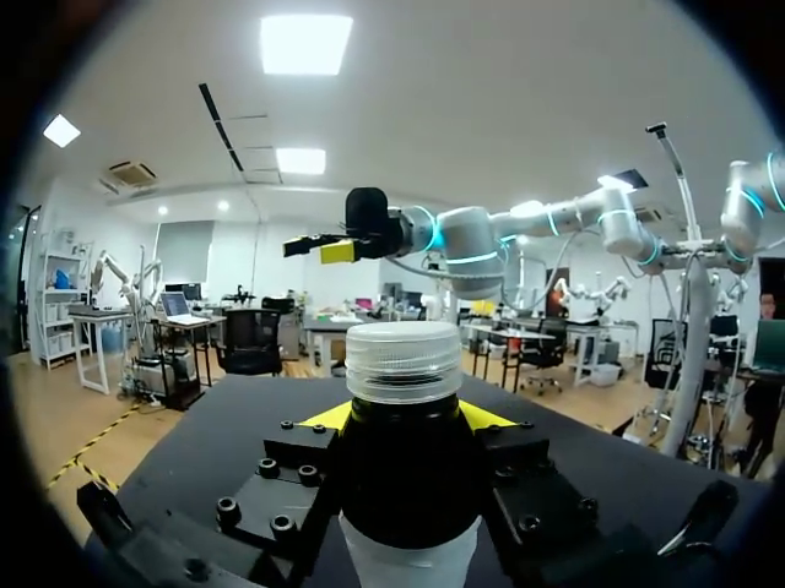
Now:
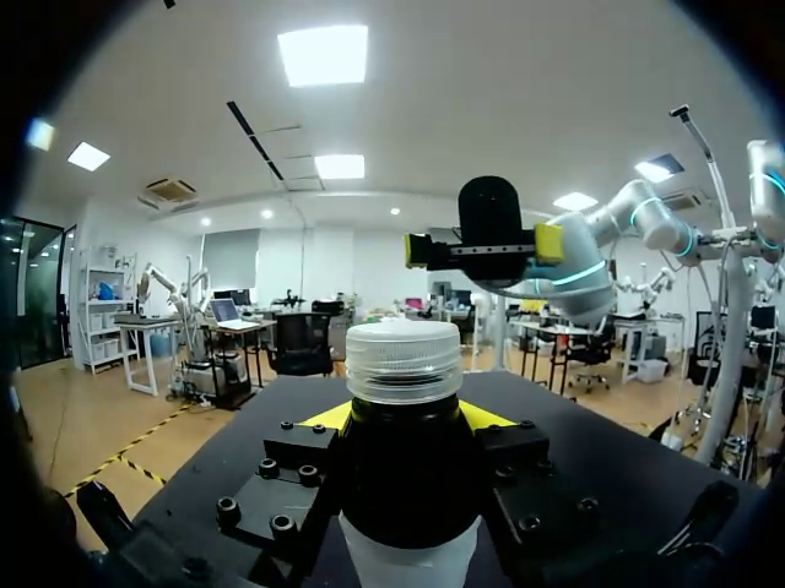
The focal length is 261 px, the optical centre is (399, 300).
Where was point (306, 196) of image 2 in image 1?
[263, 189]
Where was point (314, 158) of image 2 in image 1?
[276, 150]
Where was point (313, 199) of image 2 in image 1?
[270, 192]
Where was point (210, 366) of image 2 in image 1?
[159, 364]
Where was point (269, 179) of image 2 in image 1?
[229, 169]
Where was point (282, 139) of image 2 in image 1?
[247, 127]
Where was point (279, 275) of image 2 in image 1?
[230, 269]
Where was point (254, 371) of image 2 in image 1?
[203, 370]
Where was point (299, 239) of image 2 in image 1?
[253, 233]
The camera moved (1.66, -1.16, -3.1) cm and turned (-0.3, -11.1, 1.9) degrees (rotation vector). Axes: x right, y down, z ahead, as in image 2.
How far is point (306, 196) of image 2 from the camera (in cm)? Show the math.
Same point in image 1: (263, 189)
Lens distortion: too large to triangulate
Depth ≈ 270.8 cm
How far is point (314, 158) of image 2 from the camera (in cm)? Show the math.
Same point in image 1: (276, 150)
Lens distortion: too large to triangulate
Depth ≈ 207.0 cm
